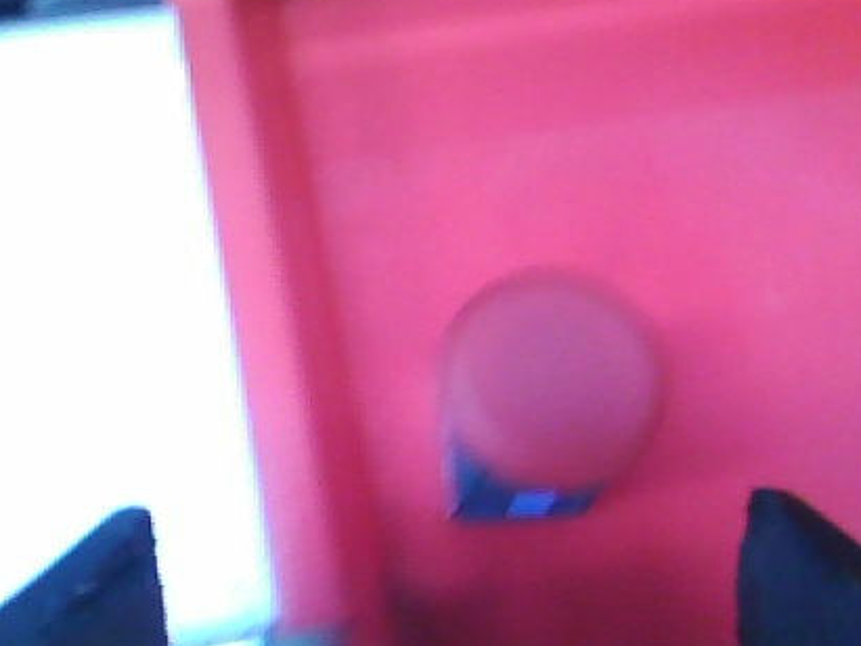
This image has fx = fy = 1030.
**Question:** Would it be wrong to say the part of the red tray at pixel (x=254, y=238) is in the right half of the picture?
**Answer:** Yes.

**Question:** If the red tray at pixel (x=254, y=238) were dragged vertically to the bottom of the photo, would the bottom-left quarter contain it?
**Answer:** Yes.

